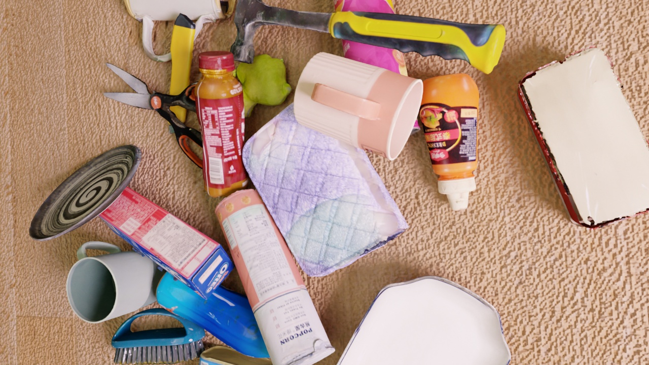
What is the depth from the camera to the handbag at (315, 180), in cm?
55.3
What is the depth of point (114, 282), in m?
0.59
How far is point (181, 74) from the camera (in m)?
0.64
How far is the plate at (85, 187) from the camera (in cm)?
64.3
